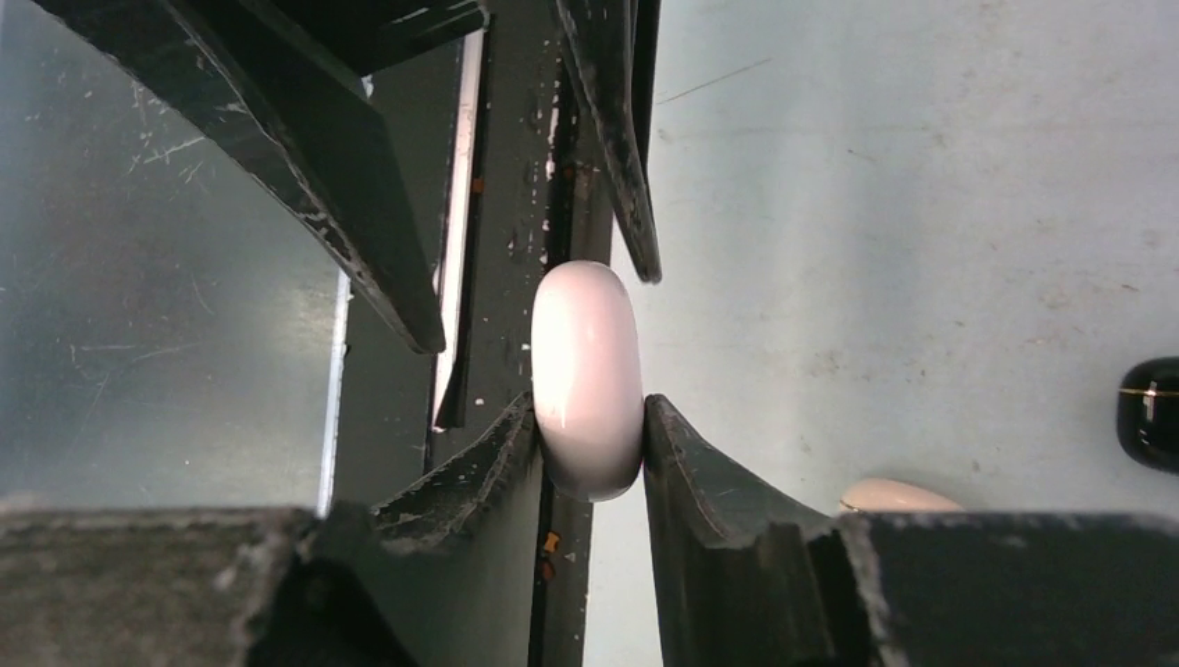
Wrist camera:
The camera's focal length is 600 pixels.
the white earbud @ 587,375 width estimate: 2.2cm.
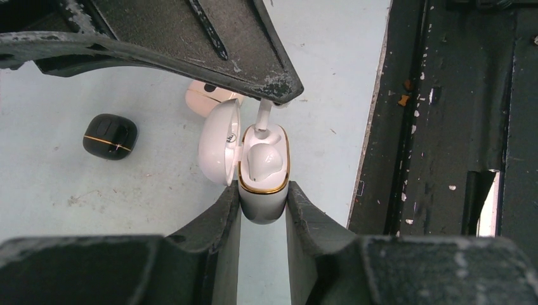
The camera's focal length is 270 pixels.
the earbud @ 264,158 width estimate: 1.4cm.
